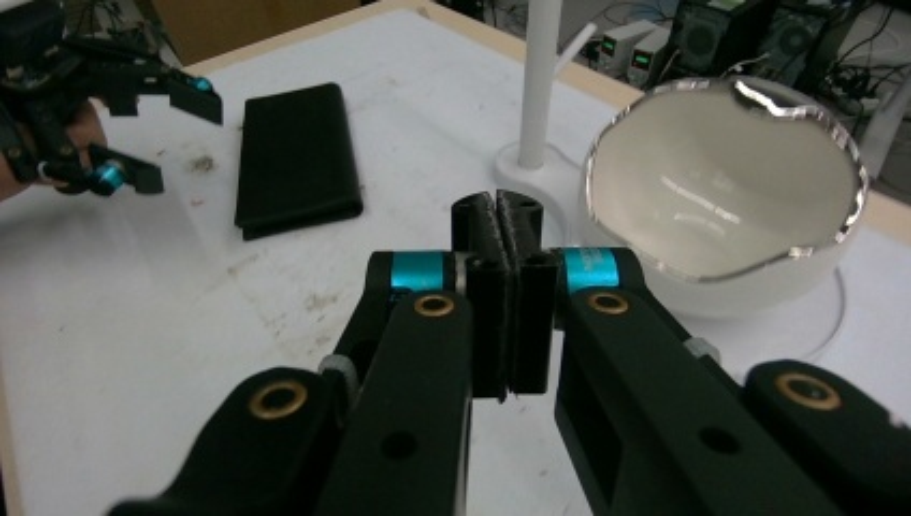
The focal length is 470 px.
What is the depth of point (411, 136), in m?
0.432
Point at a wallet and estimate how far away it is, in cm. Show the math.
Pixel: (299, 185)
Endpoints: (240, 171), (352, 149)
Apparent span = √((352 − 240)² + (171 − 149)²) = 114 px
Physical span ≈ 9.2 cm
Depth = focal length × physical span ÷ apparent span = 470 × 9.2 ÷ 114 = 37.9 cm
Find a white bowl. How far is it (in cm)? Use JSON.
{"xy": [725, 188], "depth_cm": 29.2}
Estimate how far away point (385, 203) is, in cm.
37.2
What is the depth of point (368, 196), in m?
0.379
